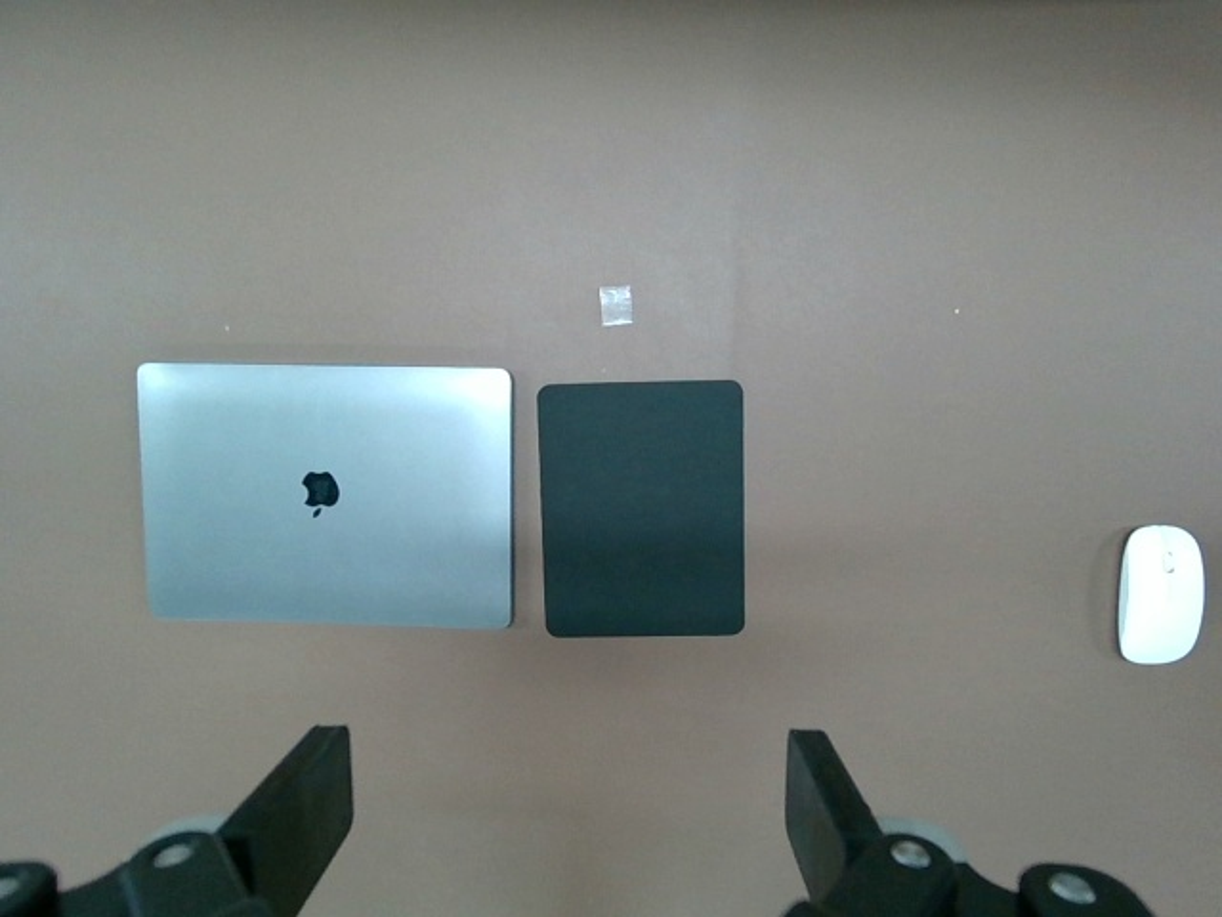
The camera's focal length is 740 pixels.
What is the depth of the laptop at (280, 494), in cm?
61.7
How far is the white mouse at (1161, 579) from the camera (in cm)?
60.0
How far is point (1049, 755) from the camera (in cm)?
61.0
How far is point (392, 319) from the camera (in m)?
0.588
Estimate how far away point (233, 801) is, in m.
0.638
